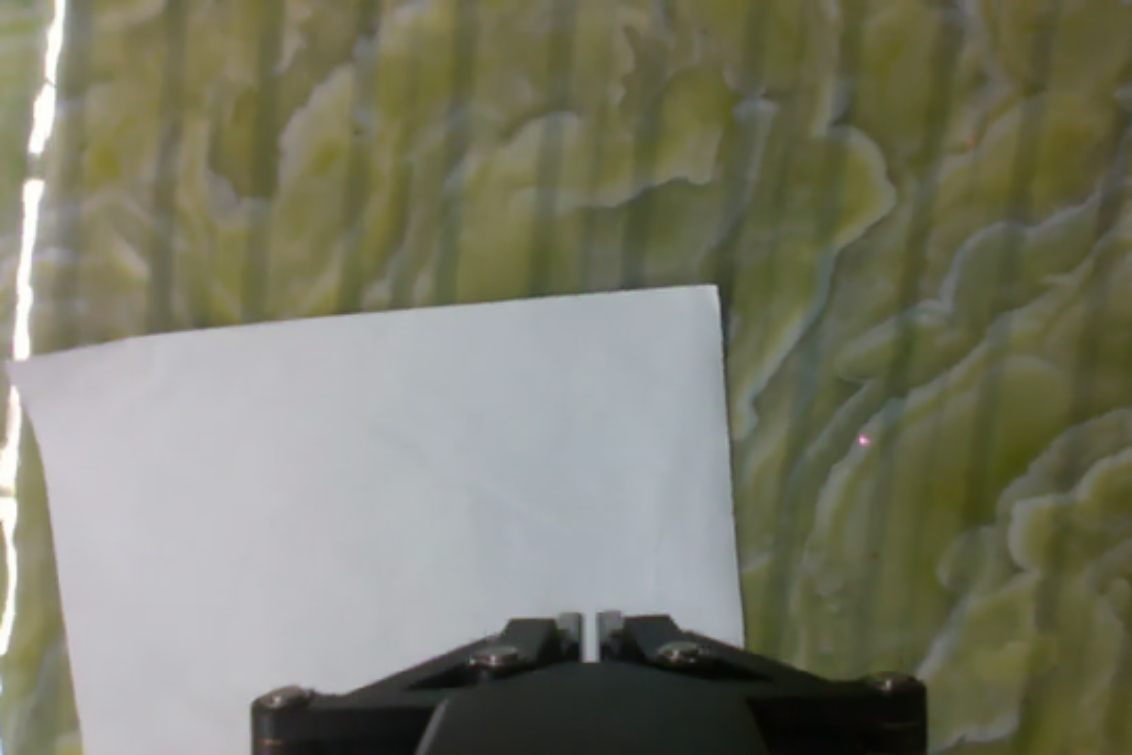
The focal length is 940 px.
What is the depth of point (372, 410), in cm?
40.6
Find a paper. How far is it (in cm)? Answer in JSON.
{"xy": [349, 485], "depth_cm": 41.0}
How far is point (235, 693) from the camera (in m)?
0.418
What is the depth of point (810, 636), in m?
0.417
